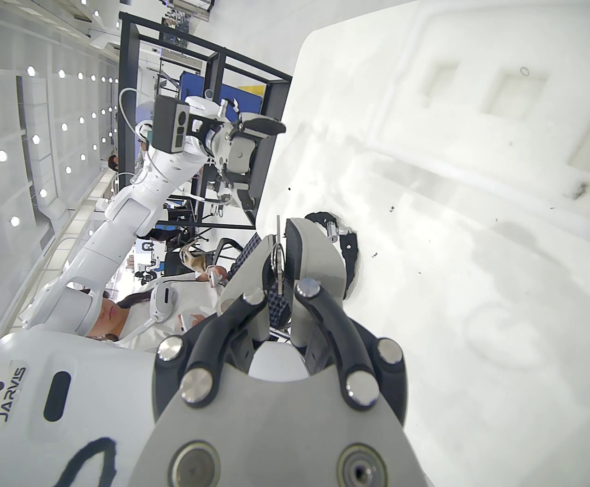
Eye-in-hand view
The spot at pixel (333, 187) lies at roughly 47 cm from the camera.
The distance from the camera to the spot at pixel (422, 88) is 28 cm.
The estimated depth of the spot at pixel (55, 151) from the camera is 408 cm.
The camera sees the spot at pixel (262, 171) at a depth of 133 cm.
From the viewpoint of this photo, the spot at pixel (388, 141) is 32 cm away.
